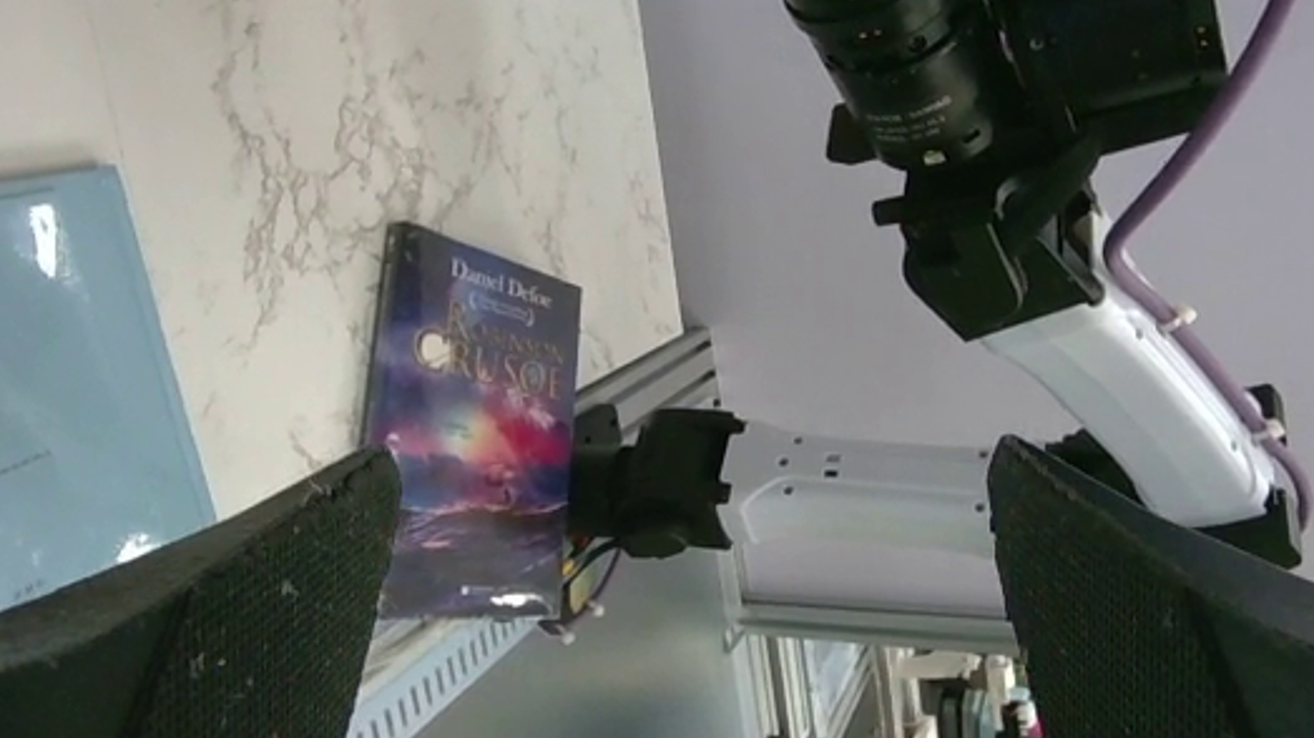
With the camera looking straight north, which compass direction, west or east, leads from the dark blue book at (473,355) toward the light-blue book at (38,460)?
west
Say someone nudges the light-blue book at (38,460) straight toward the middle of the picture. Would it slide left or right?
right
